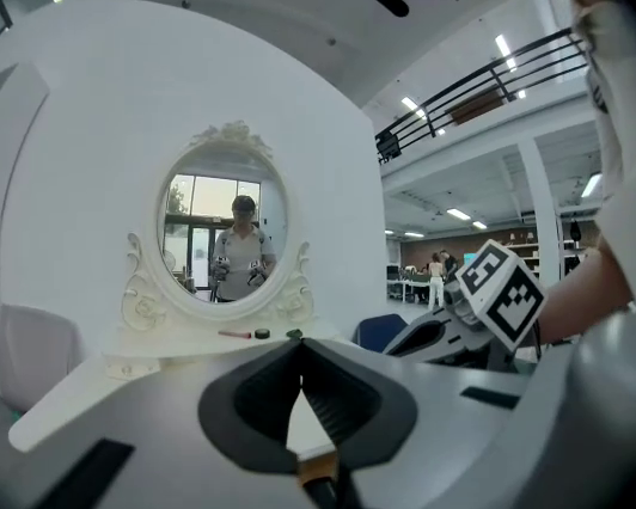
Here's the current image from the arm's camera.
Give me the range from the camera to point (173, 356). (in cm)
33.4
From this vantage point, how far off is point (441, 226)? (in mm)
4739
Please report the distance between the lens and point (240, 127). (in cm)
52.7
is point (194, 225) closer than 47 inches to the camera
yes
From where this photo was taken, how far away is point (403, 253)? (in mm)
5382
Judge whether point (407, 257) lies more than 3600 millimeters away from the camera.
yes
